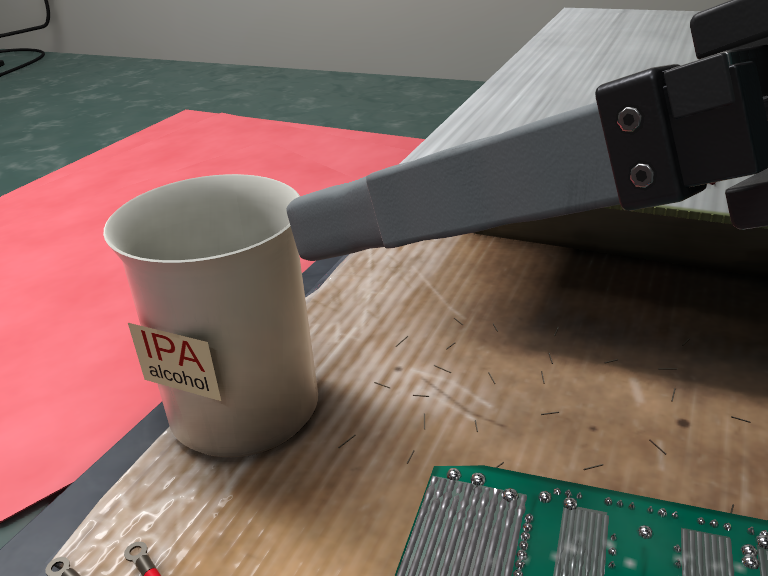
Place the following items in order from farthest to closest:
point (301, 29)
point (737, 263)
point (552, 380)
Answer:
point (301, 29)
point (737, 263)
point (552, 380)

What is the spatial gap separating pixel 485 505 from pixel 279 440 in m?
0.116

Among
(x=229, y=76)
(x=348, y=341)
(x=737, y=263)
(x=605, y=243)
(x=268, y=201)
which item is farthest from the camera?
(x=229, y=76)

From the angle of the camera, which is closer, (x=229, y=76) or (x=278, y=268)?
(x=278, y=268)

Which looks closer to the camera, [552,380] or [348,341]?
[552,380]

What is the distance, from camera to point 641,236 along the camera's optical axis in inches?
17.35

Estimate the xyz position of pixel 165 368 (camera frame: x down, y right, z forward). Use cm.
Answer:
(3.3, -9.1, 30.0)

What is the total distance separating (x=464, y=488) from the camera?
0.248 metres

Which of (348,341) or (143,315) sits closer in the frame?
(143,315)

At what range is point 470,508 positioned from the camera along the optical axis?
24.0 cm

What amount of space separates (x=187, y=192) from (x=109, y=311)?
176mm

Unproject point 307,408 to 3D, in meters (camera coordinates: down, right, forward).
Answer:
(0.056, -0.035, 0.333)

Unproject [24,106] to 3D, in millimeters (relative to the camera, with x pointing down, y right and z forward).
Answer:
(-222, -440, 883)

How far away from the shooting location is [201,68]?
3.243 ft

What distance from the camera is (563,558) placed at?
222 millimetres

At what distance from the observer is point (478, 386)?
1.166ft

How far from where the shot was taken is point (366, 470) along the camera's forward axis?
1.025ft

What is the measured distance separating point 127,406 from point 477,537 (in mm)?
229

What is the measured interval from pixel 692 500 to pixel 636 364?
0.288 ft

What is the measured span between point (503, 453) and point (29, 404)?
10.10 inches

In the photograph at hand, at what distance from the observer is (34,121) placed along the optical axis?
2.722 feet

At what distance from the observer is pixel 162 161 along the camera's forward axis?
2.273 feet

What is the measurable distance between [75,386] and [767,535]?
0.343 m
